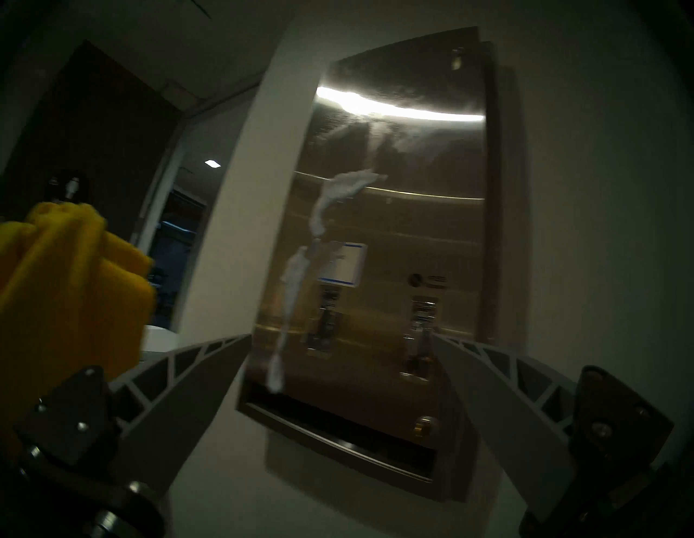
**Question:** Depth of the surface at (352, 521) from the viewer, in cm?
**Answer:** 29.7cm

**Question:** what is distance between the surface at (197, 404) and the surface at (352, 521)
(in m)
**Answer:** 0.376m

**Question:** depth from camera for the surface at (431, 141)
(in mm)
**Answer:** 340mm

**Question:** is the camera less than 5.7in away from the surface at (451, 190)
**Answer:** no

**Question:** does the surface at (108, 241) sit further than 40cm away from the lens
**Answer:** no

